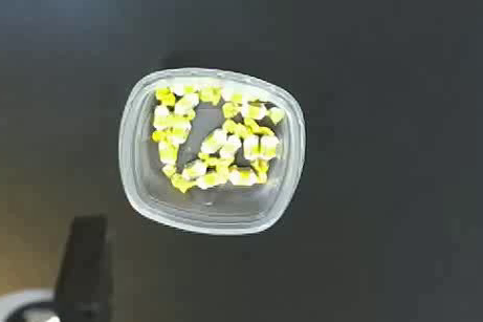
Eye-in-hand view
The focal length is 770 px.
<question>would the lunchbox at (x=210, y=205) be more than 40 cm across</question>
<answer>no</answer>
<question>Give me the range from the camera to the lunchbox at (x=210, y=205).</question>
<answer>I'd say 80.4 cm.</answer>
